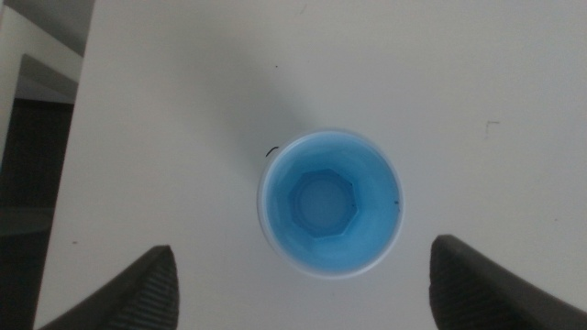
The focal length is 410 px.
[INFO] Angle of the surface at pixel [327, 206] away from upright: 89°
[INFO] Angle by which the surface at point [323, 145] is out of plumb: 4°
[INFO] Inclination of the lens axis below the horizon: 80°
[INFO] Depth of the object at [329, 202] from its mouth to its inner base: 0.08 meters
